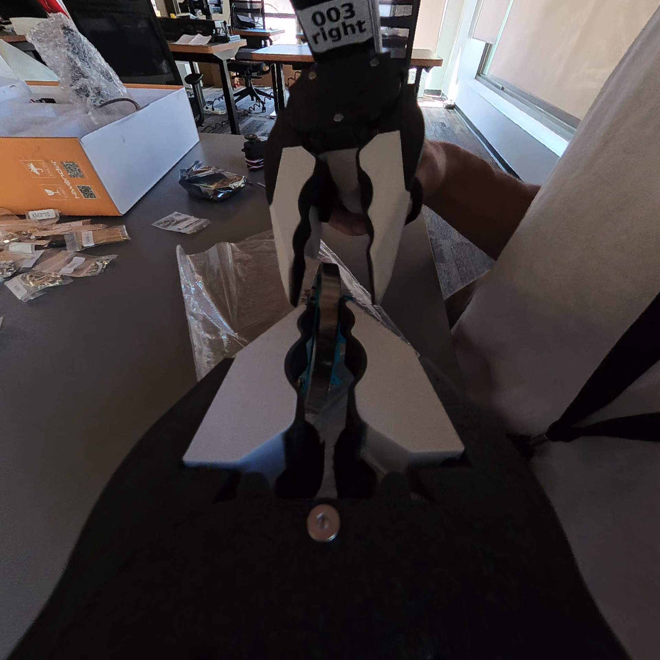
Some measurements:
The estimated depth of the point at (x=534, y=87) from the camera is two hundred forty-six centimetres.
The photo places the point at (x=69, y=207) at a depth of thirty-five centimetres.
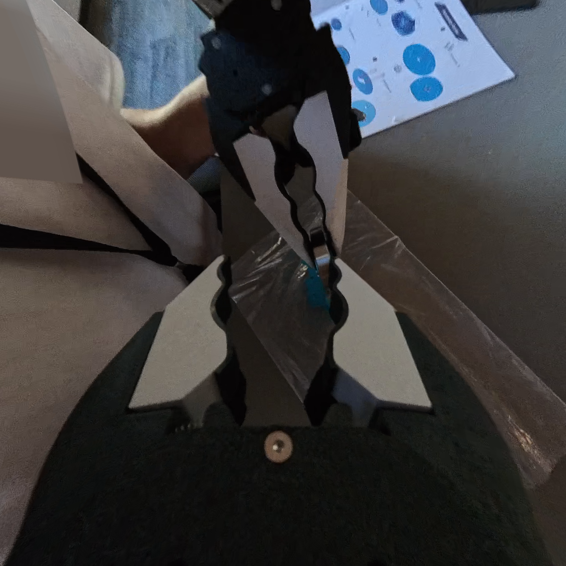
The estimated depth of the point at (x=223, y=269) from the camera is twelve centimetres.
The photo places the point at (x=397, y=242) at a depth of twenty-four centimetres.
